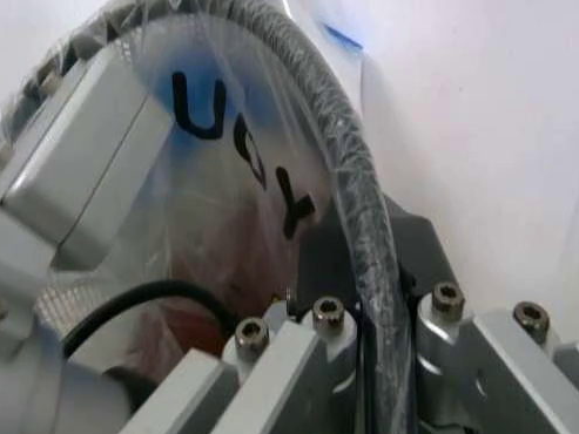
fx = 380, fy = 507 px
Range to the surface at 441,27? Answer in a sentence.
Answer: It's 15.5 inches away.
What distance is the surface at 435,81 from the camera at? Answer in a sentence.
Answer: The camera is 16.0 inches from the surface at 435,81.
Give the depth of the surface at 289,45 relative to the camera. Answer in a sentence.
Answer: It's about 4.6 inches away.
